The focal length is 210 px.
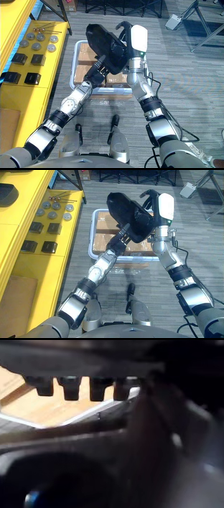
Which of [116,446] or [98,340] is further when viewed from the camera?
[116,446]

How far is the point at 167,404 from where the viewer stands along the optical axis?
5.3 centimetres

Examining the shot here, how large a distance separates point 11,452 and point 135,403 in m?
0.079

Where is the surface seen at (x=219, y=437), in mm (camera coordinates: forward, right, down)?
(44, 20, 2)

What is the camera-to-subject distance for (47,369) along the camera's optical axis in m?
0.066

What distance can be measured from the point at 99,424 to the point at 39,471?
1.86 inches

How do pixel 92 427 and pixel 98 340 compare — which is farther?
pixel 92 427

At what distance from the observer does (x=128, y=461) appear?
69mm

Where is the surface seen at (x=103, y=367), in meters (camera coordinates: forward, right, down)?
(0.060, -0.002, -0.016)

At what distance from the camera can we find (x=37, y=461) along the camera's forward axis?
0.116 m

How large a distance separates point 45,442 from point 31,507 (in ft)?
0.163

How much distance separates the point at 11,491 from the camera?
0.411 feet

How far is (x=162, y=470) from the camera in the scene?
54 mm

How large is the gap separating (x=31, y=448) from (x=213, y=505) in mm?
89

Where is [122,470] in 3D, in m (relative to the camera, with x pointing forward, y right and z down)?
(0.074, 0.003, 0.016)

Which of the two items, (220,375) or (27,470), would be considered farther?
(27,470)

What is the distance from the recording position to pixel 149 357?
0.056m

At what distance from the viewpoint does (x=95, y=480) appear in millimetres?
118

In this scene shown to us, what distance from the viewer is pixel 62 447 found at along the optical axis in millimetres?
108

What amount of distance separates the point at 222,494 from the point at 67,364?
49mm

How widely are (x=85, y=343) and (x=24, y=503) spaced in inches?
4.50
